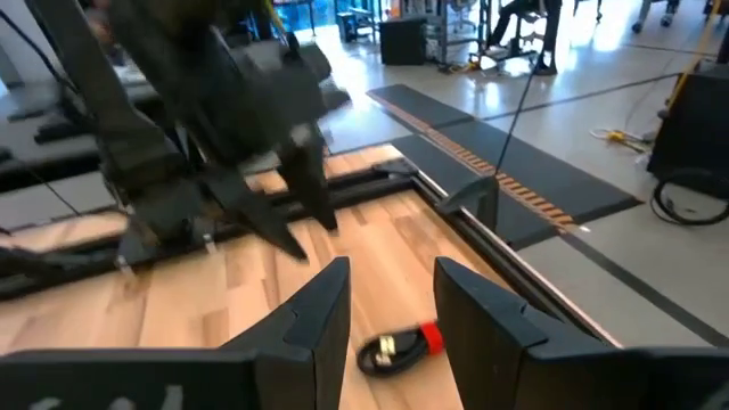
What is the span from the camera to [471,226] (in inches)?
18.52

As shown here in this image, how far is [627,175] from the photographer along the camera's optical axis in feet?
6.856

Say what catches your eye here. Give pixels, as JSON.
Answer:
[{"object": "cable", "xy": [399, 346]}]

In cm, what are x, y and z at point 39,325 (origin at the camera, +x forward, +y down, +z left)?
(41.9, 13.5, 36.9)

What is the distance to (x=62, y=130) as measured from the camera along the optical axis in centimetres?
78.9

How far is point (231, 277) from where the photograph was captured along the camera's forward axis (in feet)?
1.499

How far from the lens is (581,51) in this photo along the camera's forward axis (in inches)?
177.72

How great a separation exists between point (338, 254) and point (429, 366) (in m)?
0.190

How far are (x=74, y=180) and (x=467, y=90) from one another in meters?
3.581

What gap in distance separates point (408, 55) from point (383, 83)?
0.869 metres

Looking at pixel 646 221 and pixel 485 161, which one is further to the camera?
pixel 485 161

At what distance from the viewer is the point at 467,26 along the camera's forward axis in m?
4.539

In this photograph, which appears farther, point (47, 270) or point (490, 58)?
point (490, 58)

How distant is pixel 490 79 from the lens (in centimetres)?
398.3

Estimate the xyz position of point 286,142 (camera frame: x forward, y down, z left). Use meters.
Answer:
(0.256, -0.044, 0.053)

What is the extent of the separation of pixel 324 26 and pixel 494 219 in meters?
5.275

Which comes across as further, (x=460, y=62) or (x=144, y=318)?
(x=460, y=62)

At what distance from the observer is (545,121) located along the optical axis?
288.3 centimetres
